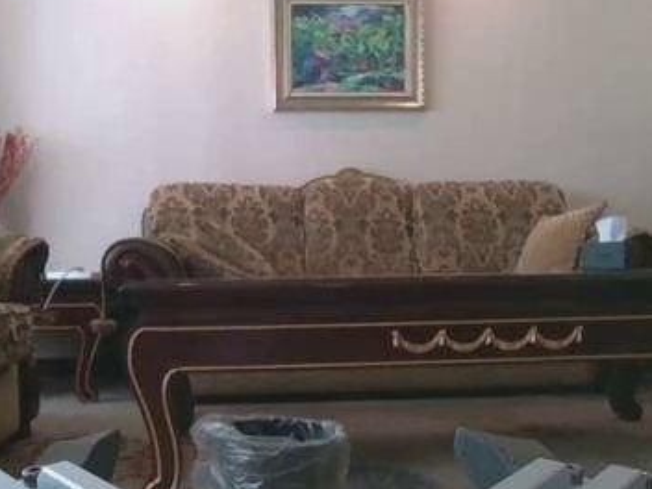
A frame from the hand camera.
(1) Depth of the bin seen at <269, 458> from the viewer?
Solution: I'd say 108.7cm.
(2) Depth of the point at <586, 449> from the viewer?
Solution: I'd say 211.9cm.
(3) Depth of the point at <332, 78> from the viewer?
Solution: I'd say 384.3cm.
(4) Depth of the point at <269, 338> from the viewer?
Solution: I'd say 164.3cm.
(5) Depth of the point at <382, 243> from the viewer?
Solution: I'd say 351.9cm.
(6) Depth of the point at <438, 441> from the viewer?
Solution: I'd say 223.2cm.
